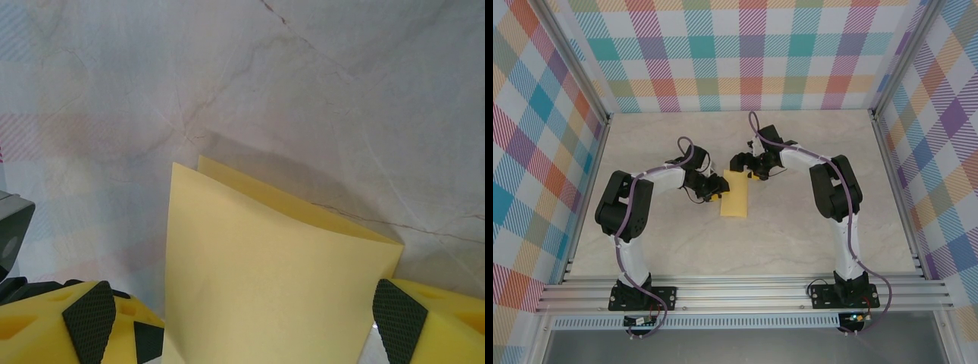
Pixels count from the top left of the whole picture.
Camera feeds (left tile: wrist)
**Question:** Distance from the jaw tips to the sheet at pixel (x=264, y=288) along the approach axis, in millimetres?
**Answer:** Around 21 mm forward.

